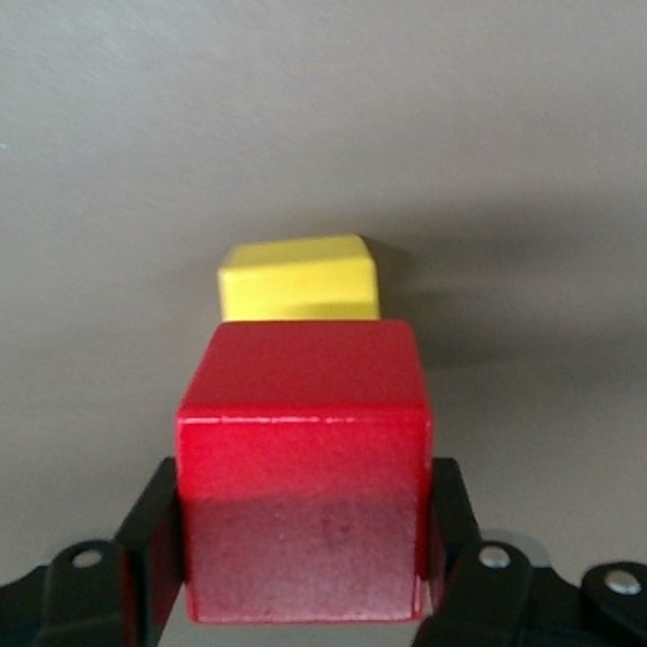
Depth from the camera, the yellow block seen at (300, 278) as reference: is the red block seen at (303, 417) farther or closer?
closer
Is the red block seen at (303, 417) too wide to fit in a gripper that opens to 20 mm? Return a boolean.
true
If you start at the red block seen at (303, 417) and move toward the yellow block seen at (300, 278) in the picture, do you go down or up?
up
